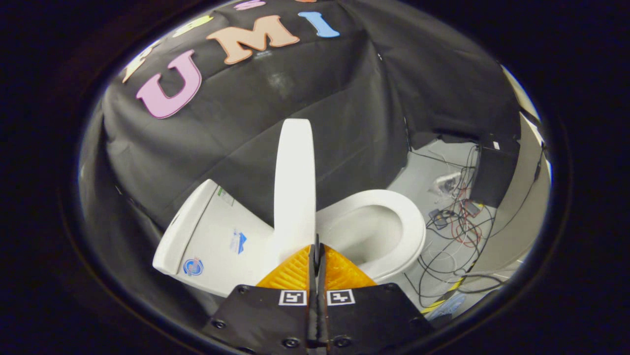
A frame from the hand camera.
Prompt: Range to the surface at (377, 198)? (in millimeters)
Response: 462 mm

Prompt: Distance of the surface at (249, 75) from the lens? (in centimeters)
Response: 46.1 cm

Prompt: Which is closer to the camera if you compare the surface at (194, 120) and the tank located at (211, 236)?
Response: the tank located at (211, 236)

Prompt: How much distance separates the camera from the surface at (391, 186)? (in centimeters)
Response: 102.4 cm

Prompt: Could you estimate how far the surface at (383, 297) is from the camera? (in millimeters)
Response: 57 mm

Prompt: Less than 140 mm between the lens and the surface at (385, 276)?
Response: no

